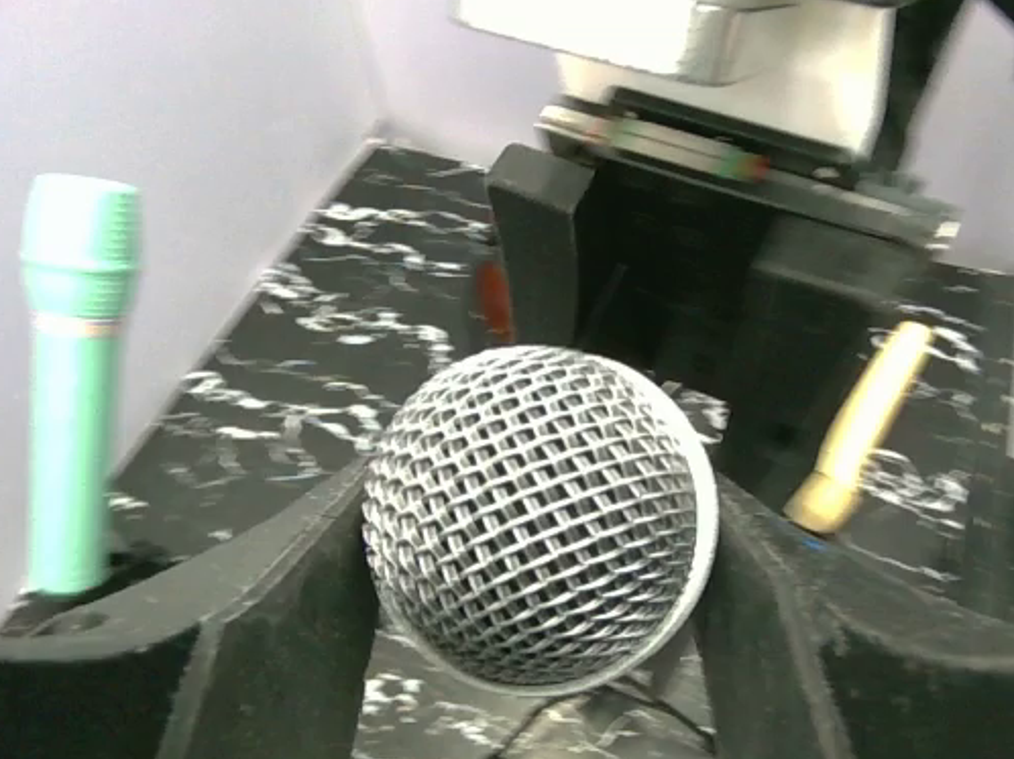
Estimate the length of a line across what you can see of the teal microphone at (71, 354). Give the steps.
True size ≈ 20.4 cm
Opposite edges: (53, 595), (85, 177)
Size in the image = √((85 − 53)² + (595 − 177)²) = 419 px
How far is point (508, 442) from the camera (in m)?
0.115
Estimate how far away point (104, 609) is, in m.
0.078
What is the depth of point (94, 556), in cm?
40.2
